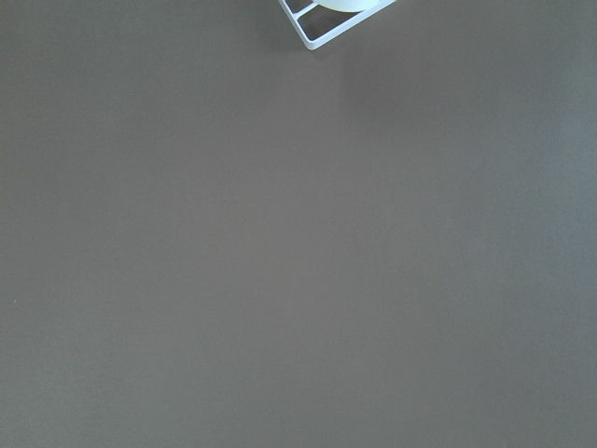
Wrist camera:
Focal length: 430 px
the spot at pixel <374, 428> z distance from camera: 34.6 cm
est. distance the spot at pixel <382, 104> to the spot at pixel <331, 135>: 4.8 cm
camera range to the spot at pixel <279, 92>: 34.8 cm
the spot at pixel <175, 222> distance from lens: 35.0 cm
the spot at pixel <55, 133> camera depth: 35.2 cm
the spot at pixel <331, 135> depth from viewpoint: 34.7 cm
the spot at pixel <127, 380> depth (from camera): 35.1 cm
